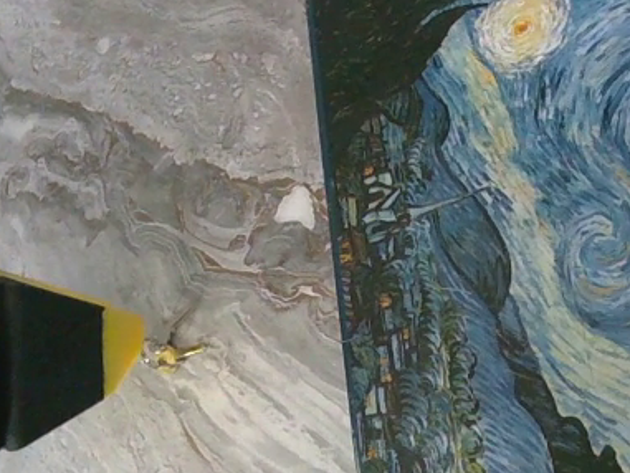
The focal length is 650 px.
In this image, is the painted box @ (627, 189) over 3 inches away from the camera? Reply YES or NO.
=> YES
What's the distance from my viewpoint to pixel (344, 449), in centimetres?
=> 24.2 centimetres from the camera.
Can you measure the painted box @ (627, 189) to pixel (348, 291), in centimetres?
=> It's about 7.2 centimetres.
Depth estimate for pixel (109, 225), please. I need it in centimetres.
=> 34.7 centimetres.
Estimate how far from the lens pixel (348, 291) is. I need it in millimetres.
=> I'd say 170 millimetres.
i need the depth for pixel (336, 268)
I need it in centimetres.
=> 17.3 centimetres.
